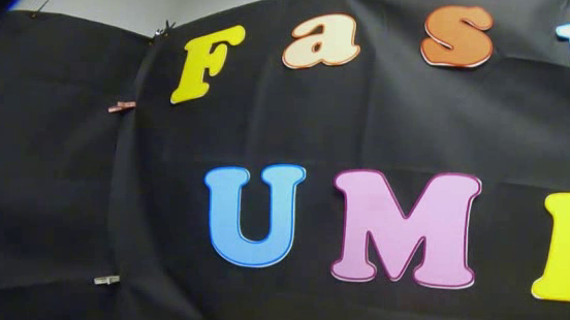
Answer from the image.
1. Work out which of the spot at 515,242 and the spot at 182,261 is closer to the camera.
The spot at 515,242
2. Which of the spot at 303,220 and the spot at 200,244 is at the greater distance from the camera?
The spot at 200,244
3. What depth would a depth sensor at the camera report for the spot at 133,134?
1.309 meters
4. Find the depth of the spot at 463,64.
0.746 meters
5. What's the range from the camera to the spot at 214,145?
1.060 meters
